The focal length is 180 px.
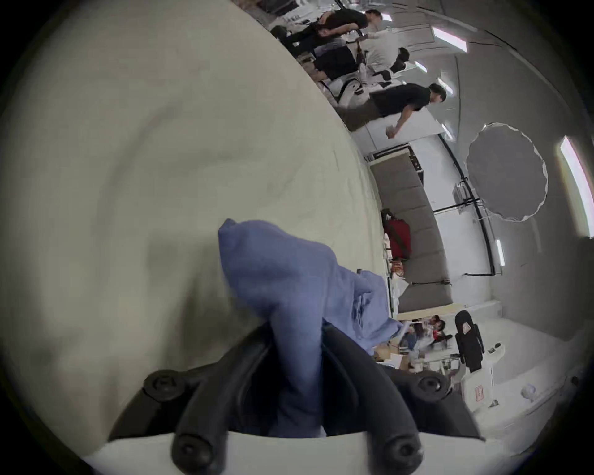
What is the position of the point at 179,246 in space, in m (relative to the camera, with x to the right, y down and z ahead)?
(-0.072, 0.005, 0.092)

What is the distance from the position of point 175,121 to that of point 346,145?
2.451ft

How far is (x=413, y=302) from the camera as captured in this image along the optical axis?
2.786 feet

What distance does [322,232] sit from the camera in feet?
0.837

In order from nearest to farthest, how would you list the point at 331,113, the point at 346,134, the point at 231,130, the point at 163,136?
the point at 163,136
the point at 231,130
the point at 331,113
the point at 346,134

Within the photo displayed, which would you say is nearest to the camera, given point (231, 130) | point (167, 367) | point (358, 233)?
point (167, 367)

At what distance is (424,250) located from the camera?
0.884 m

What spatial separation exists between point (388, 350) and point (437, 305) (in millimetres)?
1279

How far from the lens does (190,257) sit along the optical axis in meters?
0.097

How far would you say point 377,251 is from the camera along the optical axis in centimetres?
61.6

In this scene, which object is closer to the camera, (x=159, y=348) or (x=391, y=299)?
(x=159, y=348)

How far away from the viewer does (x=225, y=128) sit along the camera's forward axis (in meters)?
0.140

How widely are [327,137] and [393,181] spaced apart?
92.2cm

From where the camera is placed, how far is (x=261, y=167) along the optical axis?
174mm

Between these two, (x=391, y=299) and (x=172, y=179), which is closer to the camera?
(x=172, y=179)

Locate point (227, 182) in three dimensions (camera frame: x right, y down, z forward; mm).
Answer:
(-58, -46, 134)

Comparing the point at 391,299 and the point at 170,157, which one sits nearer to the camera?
the point at 170,157

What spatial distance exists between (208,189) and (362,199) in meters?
0.567

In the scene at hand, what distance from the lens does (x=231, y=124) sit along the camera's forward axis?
0.488 feet

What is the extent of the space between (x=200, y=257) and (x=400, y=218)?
1187mm

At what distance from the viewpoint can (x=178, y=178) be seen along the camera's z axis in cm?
9.8

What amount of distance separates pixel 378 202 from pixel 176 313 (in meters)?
1.134

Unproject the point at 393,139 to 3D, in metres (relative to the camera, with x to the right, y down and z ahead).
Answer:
(1.549, -1.593, 2.296)
